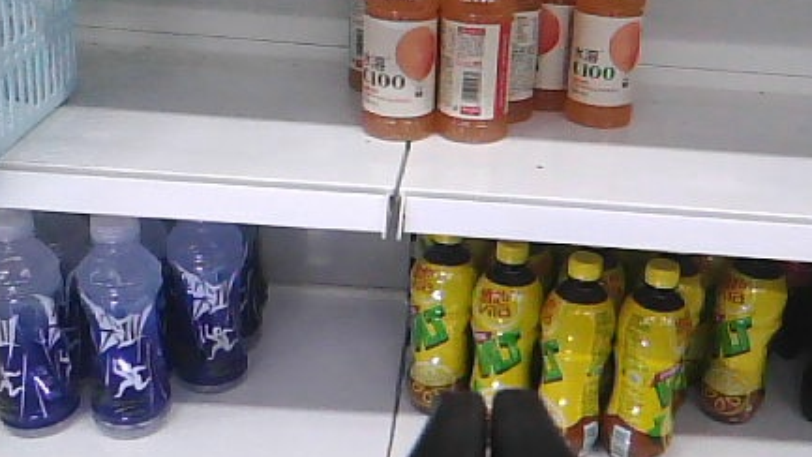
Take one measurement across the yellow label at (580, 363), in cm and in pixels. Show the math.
Actual size ≈ 5.7 cm
Opposite edges: (543, 358), (604, 367)
Apparent size = √((604 - 543)² + (367 - 358)²) = 62 px
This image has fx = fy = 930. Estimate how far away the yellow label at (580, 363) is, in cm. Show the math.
Depth = focal length · actual size / apparent size = 930 · 5.7 / 62 = 85.5 cm
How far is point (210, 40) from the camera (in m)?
1.003
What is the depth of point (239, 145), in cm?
77.0
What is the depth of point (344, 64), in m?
0.993
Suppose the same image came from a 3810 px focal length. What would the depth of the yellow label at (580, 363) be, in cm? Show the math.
Depth = focal length · actual size / apparent size = 3810 · 5.7 / 62 = 350.3 cm
